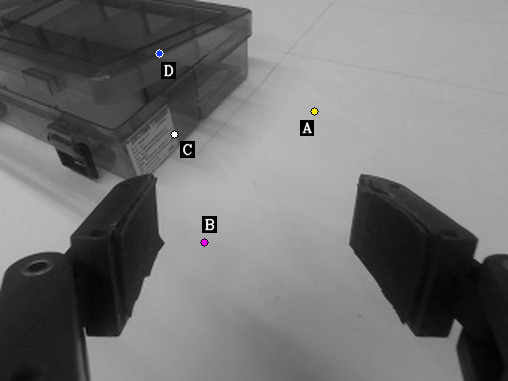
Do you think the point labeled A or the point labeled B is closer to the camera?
the point labeled B
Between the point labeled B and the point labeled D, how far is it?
9.6cm
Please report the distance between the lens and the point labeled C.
20.0cm
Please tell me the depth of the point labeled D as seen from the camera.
16.7cm
